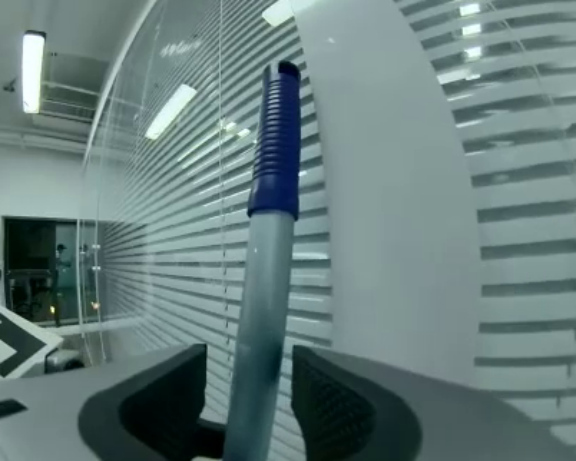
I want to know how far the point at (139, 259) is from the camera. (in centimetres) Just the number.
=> 51.2
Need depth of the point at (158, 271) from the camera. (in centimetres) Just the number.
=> 43.6
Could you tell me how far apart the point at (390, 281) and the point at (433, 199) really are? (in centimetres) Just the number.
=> 7.3
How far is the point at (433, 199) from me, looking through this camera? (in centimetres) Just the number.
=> 15.9
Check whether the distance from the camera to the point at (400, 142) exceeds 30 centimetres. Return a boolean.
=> False
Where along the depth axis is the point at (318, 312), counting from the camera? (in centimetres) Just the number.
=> 21.2
